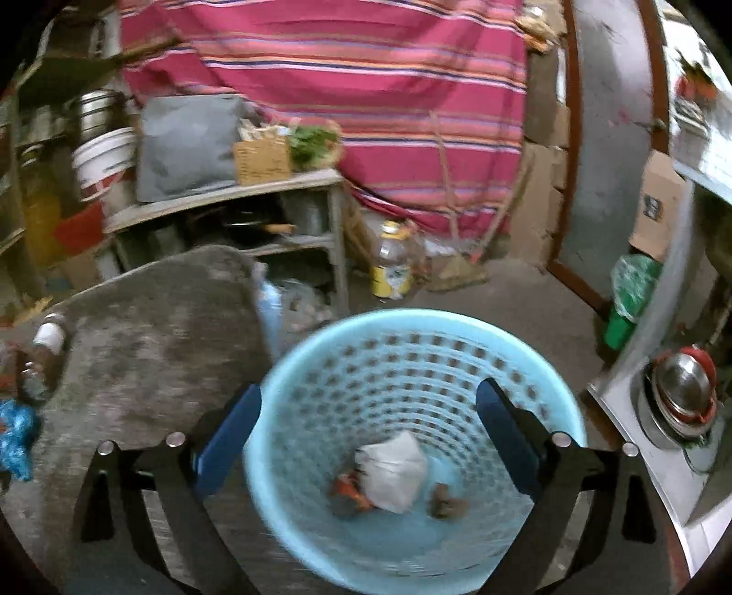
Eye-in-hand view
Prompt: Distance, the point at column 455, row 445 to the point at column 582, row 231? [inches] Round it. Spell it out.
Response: fifty-three inches

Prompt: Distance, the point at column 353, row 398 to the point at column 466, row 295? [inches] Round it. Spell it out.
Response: forty inches

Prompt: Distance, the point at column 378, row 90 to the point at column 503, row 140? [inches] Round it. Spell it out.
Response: twenty-six inches

